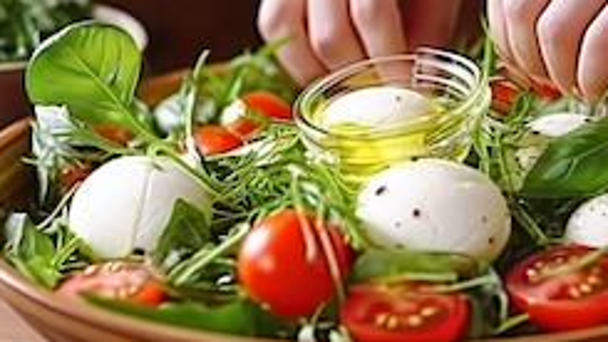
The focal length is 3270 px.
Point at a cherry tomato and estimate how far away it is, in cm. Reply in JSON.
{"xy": [403, 313], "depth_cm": 110.6}
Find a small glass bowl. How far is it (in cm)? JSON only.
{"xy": [393, 110], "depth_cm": 122.3}
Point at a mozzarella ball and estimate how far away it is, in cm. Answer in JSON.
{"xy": [435, 209], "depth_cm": 114.5}
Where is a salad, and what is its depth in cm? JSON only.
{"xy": [403, 221], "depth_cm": 114.6}
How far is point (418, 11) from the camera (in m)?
1.406
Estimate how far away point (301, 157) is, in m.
1.201
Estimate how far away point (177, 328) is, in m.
1.101
